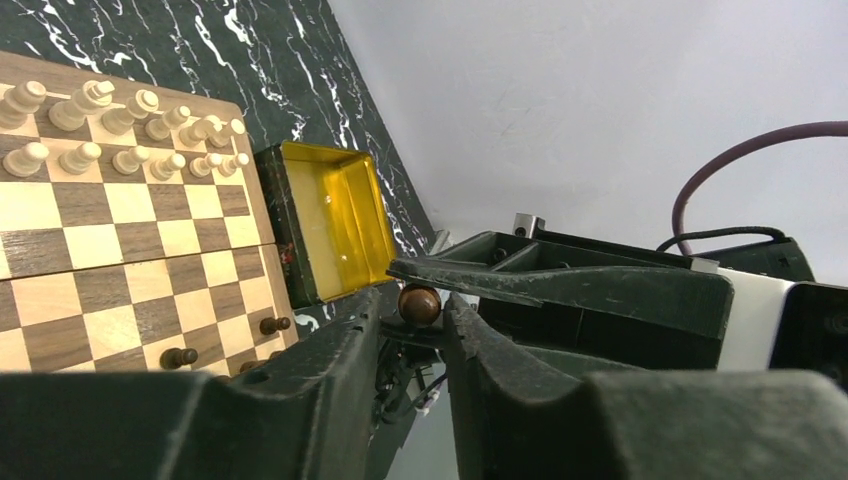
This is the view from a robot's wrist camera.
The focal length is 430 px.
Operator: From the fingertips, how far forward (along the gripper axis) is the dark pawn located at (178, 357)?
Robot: Looks like 4.9 centimeters.
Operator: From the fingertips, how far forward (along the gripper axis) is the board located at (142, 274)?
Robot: Looks like 9.8 centimeters.
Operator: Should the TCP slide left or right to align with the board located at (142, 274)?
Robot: Left!
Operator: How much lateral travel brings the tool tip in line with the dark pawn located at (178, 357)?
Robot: 16.4 centimeters left, approximately.
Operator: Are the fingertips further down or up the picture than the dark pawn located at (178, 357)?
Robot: The fingertips are further up in the picture.
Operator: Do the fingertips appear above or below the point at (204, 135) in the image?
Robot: The fingertips appear below the point at (204, 135) in the image.
